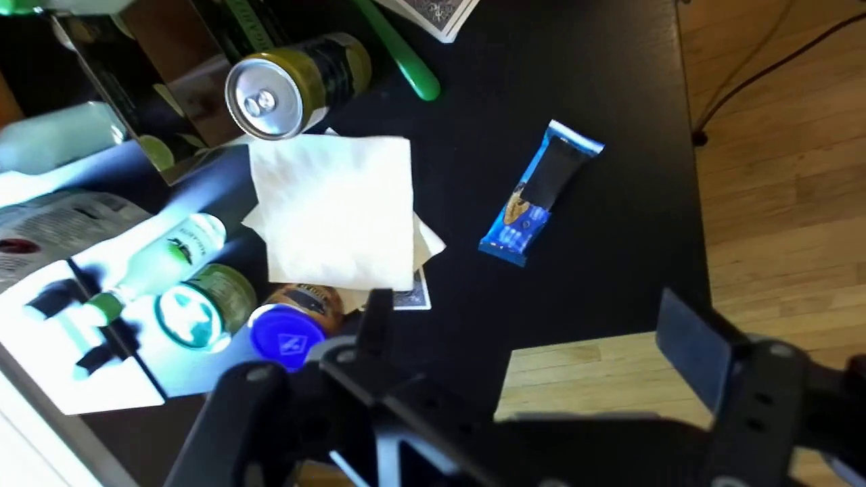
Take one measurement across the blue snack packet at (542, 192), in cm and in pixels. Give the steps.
Real size ≈ 14.4 cm
Edge pixels: (503, 260), (578, 132)
Size in pixels = √((578 - 503)² + (260 - 132)²) = 148 px
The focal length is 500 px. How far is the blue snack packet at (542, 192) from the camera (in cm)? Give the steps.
Depth = focal length × real size / size in pixels = 500 × 14.4 / 148 = 48.6 cm
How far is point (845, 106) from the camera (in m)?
1.08
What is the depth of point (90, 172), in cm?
56.6
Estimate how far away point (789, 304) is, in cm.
132.7
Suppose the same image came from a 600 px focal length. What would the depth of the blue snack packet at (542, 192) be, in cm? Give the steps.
Depth = focal length × real size / size in pixels = 600 × 14.4 / 148 = 58.4 cm
